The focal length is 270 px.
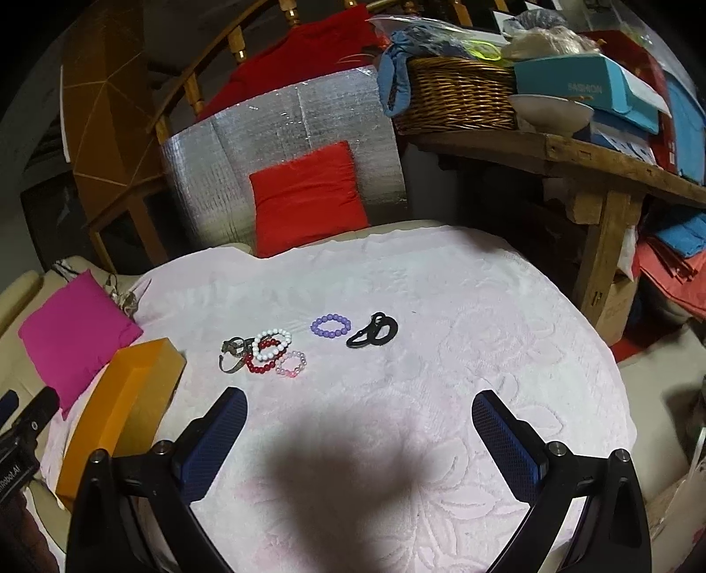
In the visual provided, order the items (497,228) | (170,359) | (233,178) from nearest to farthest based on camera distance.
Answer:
(170,359) < (497,228) < (233,178)

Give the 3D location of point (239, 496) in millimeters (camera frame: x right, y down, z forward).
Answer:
(-126, 199, 220)

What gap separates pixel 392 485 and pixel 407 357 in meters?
0.165

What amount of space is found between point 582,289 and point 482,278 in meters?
0.260

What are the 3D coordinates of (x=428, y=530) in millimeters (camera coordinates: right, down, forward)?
(62, 190, 171)

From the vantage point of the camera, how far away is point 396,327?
15.25 inches

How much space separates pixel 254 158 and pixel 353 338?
0.951 metres

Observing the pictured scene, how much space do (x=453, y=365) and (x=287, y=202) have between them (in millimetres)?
830

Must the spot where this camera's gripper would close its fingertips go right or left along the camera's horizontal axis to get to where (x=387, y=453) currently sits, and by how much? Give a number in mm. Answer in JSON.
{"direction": "right", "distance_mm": 28}

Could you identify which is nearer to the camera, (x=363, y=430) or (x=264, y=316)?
(x=363, y=430)

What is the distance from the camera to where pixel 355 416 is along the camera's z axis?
282mm

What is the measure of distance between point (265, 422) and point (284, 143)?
1019 millimetres

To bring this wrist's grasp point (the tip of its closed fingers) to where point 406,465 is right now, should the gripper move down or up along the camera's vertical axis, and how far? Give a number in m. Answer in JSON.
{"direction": "down", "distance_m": 0.111}

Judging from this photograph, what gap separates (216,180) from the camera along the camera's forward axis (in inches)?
37.99

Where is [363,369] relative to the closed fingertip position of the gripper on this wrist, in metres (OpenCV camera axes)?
(0.006, 0.038, 0.208)

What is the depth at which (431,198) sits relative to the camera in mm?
1058

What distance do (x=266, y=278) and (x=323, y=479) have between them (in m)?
0.513

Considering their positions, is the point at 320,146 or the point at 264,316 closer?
the point at 264,316

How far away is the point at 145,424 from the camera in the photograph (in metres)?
0.287

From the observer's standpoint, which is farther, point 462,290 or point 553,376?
point 462,290

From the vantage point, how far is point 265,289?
588mm

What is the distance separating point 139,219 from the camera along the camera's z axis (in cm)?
82.2

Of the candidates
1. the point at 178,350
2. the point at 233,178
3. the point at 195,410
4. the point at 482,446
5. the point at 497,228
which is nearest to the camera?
the point at 482,446

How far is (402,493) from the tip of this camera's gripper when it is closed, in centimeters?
15.5

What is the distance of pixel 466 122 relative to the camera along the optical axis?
52.0 cm

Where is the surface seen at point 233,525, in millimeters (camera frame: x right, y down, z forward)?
(-129, 223, 193)

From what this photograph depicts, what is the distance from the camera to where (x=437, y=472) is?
213 millimetres
